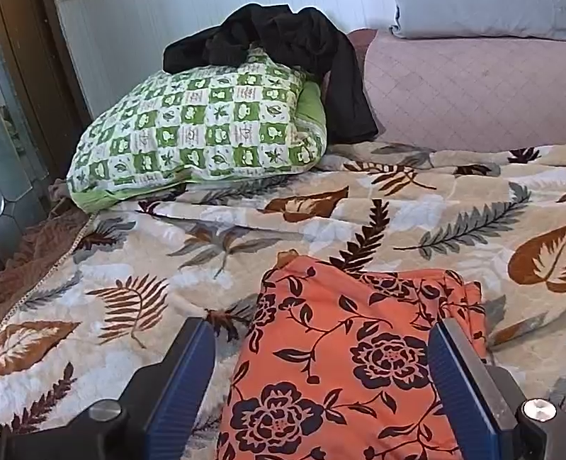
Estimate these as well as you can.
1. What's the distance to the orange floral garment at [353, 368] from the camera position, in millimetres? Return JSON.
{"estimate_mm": 382}
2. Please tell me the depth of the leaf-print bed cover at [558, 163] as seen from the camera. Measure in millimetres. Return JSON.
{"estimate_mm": 625}
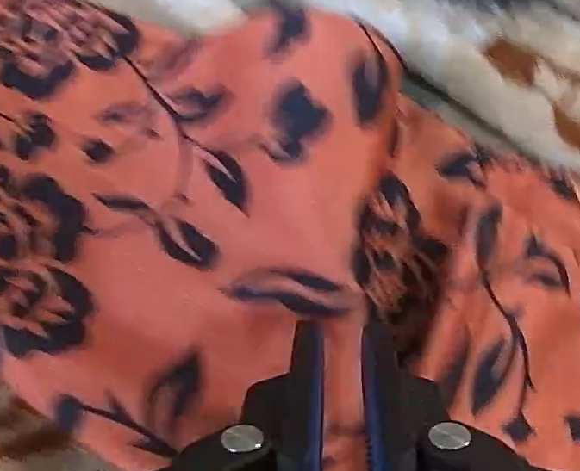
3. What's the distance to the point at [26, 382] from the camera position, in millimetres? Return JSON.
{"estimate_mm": 136}
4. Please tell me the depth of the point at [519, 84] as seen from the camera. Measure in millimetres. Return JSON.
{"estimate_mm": 249}
